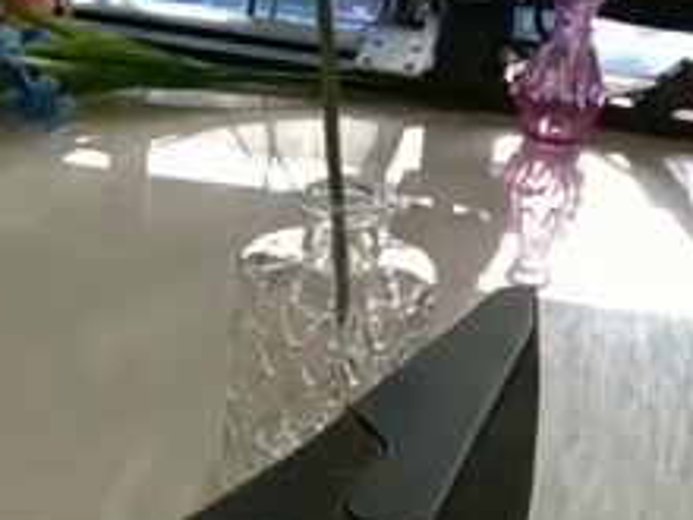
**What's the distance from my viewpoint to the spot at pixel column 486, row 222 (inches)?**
Around 23.0 in.

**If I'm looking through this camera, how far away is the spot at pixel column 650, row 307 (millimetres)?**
Estimated at 511 mm.

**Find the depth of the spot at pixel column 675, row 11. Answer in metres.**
Its depth is about 1.068 m.

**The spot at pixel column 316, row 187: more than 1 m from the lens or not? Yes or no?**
No

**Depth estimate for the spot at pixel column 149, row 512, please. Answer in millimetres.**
362 mm, roughly.

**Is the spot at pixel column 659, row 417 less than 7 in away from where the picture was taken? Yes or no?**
No

